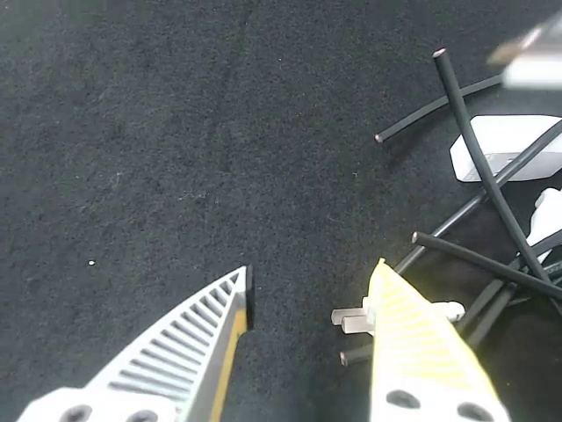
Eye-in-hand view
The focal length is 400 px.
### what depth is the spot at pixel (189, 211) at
19.5 cm.

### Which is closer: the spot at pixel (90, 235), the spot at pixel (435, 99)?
The spot at pixel (90, 235).

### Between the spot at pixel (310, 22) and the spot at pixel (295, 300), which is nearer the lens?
The spot at pixel (295, 300).

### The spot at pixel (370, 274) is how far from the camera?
17.9 cm.

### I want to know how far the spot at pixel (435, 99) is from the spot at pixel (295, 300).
13.6 cm.

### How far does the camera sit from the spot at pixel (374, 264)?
18.2 cm.

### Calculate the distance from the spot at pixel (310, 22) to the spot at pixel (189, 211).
14.6 cm.

